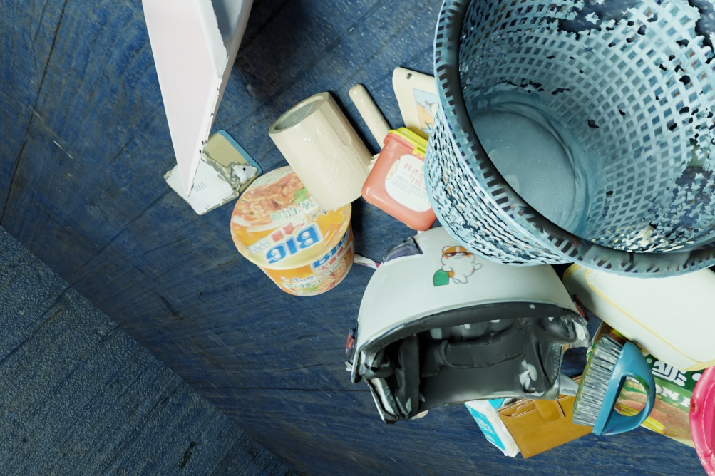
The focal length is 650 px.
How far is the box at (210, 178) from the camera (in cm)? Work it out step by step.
Opposite edges: (185, 201), (242, 147)
Actual size parallel to the image plane ≈ 11.5 cm
Size in pixels = √((242 − 185)² + (201 − 147)²) = 79 px
Depth = focal length × actual size / size in pixels = 650 × 11.5 / 79 = 94.6 cm
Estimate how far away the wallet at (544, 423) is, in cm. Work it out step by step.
Opposite edges: (505, 427), (574, 398)
Actual size parallel to the image plane ≈ 9.9 cm
Size in pixels = √((574 − 505)² + (427 − 398)²) = 75 px
Depth = focal length × actual size / size in pixels = 650 × 9.9 / 75 = 85.8 cm
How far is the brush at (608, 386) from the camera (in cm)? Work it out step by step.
Opposite edges: (608, 334), (608, 435)
Actual size parallel to the image plane ≈ 10.2 cm
Size in pixels = 435 − 334 = 101 px
Depth = focal length × actual size / size in pixels = 650 × 10.2 / 101 = 65.6 cm
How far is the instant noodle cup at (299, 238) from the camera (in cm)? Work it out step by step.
Opposite edges: (239, 197), (350, 268)
Actual size parallel to the image plane ≈ 17.0 cm
Size in pixels = √((350 − 239)² + (268 − 197)²) = 132 px
Depth = focal length × actual size / size in pixels = 650 × 17.0 / 132 = 83.7 cm
